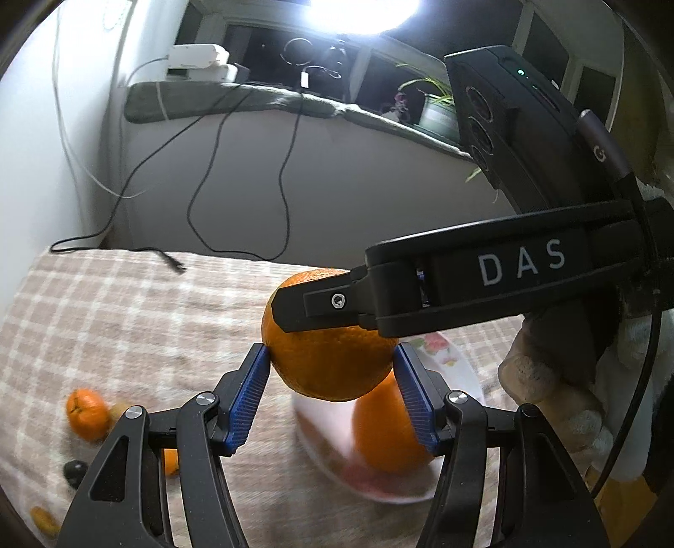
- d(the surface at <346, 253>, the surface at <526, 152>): 24.0 inches
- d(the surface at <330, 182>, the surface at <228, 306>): 14.9 inches
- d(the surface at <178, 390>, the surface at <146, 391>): 1.1 inches
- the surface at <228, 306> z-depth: 9.5 inches
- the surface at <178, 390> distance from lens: 6.4 inches
